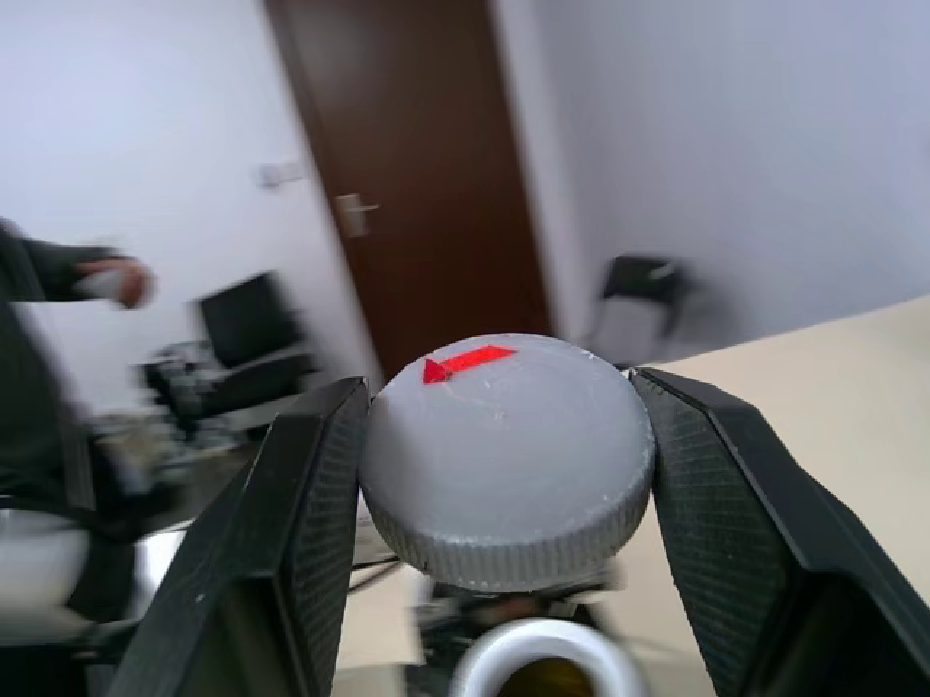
narrower than 3.3 in, the lid? Return JSON.
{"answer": true}
Camera-to-lid range, in inches? Return JSON.
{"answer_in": 3.5}
